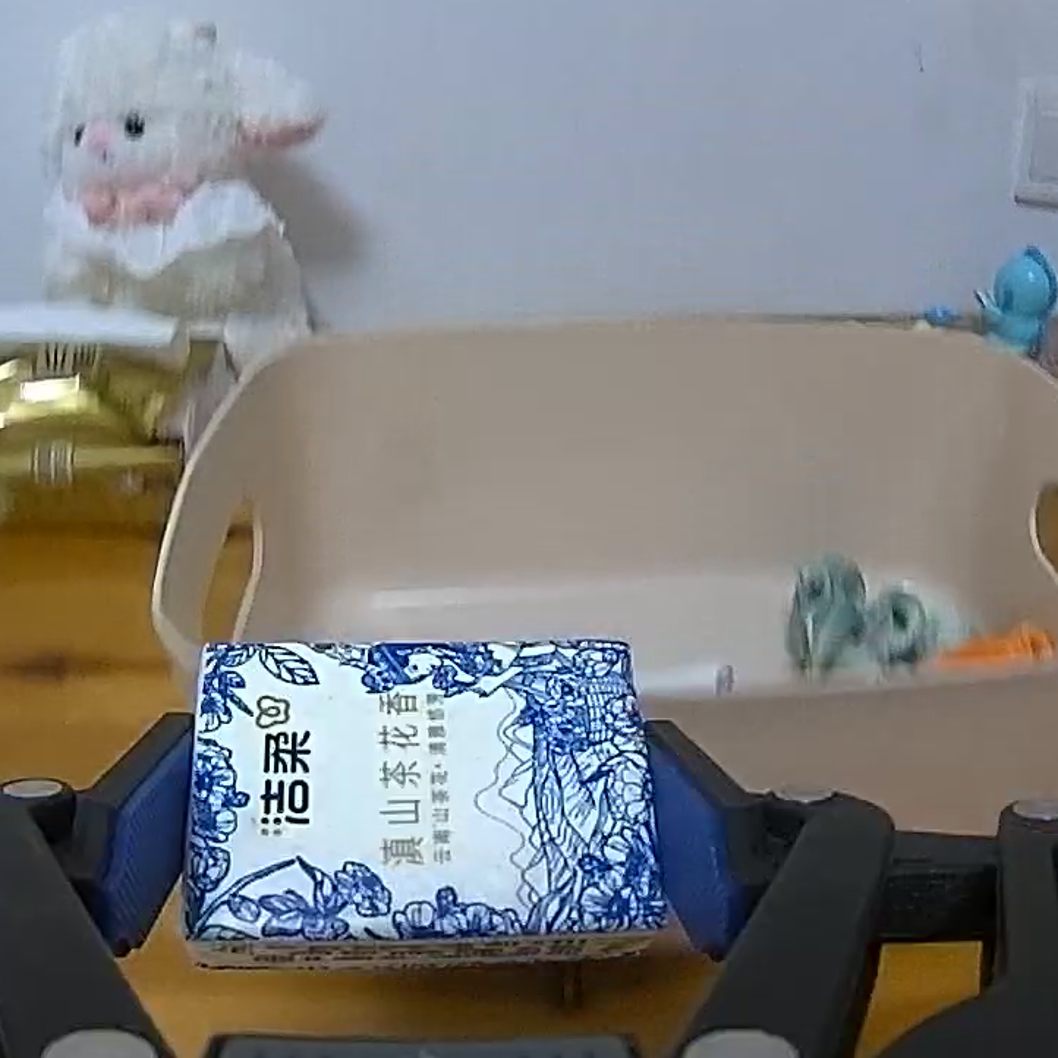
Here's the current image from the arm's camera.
Q: If the photo were flipped horizontally, which side would the gold tissue packet near <54, 433> be on, right or left?
A: right
Q: After applying np.flipud to the image, which would appear higher, the gold tissue packet near <54, 433> or the blue-and-white tissue pack near <421, 787>?
A: the blue-and-white tissue pack
Q: If the arm on the image's right takes whichever of the two is further right, which does it take, the plush lamb near <164, 188> or the blue-and-white tissue pack near <421, 787>?
A: the blue-and-white tissue pack
Q: After a left-right flip of the image, is the blue-and-white tissue pack near <421, 787> to the right or left of the plush lamb near <164, 188>?
A: left
Q: If this photo were turned upside down, which would then appear lower in it: the plush lamb near <164, 188> or the gold tissue packet near <54, 433>?
A: the plush lamb
